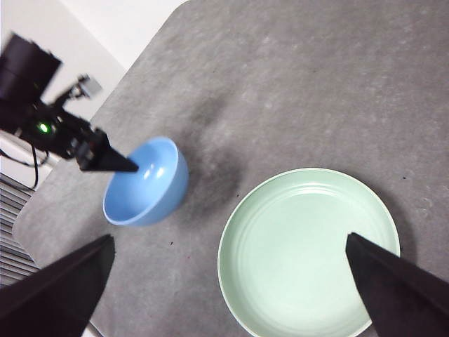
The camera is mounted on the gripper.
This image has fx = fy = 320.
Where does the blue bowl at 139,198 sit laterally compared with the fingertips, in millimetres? 142mm left
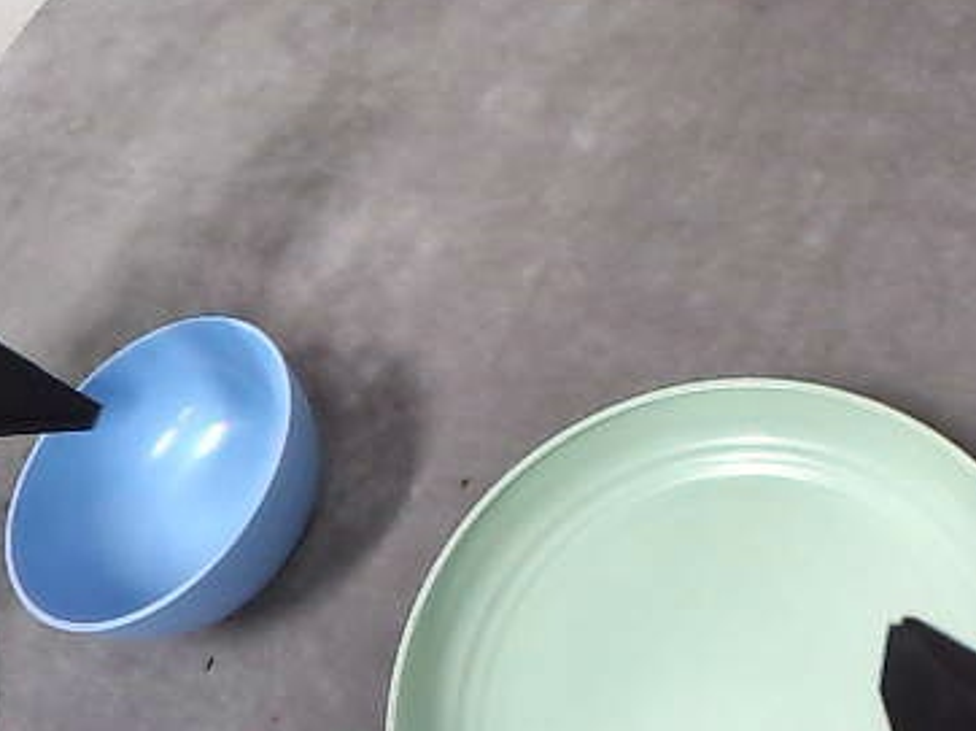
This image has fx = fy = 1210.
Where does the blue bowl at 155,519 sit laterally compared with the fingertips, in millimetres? 119mm left
